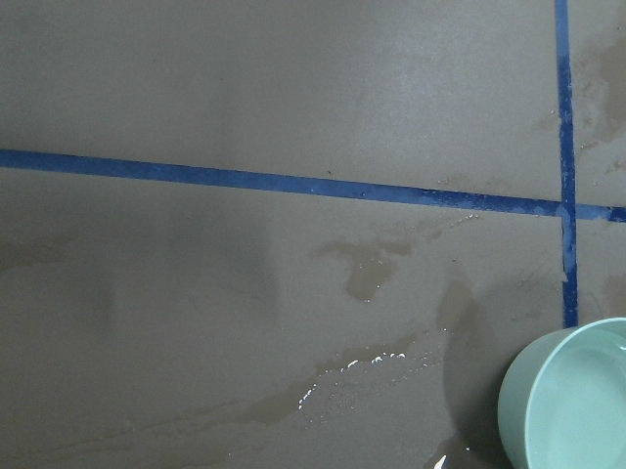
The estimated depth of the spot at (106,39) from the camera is twenty-five centimetres.
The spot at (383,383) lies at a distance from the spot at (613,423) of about fourteen centimetres.
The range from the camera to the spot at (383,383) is twenty-six centimetres.
